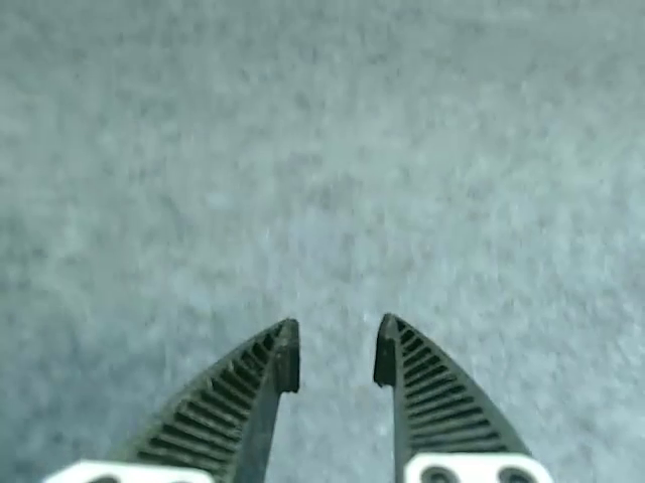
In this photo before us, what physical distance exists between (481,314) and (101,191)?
0.166 meters

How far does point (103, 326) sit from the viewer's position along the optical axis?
0.539ft

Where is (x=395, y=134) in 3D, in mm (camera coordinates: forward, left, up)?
(229, -31, 54)

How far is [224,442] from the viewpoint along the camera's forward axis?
3.25 inches

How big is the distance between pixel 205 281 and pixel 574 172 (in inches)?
7.66

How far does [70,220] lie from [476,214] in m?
0.175

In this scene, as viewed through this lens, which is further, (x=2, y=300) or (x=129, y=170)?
(x=129, y=170)

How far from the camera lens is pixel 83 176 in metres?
0.188

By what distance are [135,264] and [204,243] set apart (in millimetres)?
27

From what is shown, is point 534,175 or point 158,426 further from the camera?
point 534,175

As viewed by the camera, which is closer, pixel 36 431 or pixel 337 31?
pixel 36 431

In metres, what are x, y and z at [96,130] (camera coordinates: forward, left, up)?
(0.199, 0.103, 0.049)

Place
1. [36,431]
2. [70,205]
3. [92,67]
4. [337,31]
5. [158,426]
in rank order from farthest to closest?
[337,31], [92,67], [70,205], [36,431], [158,426]

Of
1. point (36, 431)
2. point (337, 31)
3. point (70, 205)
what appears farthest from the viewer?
point (337, 31)

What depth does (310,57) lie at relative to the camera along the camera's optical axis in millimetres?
241

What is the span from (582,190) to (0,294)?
0.261 meters

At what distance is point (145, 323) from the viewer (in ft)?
0.550

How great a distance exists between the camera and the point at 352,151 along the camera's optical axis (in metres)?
0.219

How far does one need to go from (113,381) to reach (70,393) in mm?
14

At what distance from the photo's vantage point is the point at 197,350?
16.7 cm

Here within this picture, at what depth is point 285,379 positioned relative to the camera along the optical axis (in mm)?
116

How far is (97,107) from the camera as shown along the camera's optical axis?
0.668ft

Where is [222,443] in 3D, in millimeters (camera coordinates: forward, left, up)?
(82, 20, -36)
